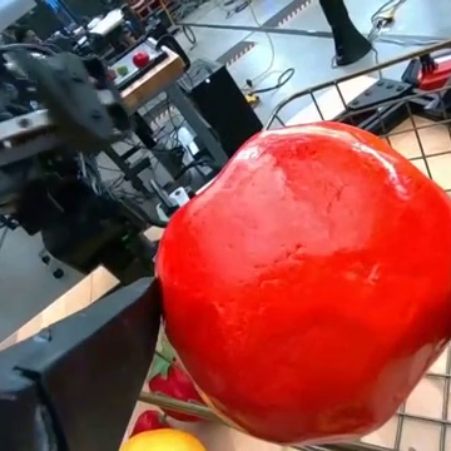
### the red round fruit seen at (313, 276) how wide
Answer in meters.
Around 0.068 meters.

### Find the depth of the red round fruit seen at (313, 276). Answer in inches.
Around 3.4 inches.

